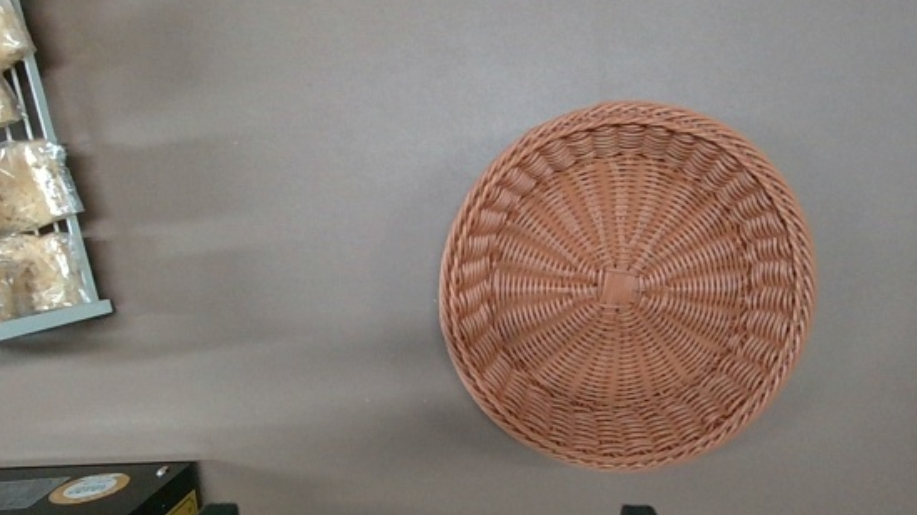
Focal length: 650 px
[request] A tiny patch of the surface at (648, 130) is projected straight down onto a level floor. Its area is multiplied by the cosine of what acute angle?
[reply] 64 degrees
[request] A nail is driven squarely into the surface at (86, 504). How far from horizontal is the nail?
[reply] 2 degrees
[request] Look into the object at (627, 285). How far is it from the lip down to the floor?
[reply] 4.5 cm
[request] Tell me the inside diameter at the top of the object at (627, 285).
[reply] 27.4 cm
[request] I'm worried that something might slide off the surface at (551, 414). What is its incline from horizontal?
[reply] 53 degrees
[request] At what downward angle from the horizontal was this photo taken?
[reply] 83 degrees
